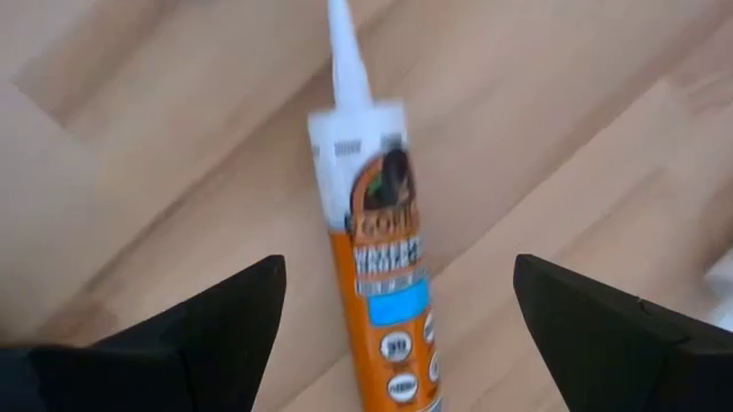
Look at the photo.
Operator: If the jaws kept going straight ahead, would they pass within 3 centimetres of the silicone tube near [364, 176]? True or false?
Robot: True
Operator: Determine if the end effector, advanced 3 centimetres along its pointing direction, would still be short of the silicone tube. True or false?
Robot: True
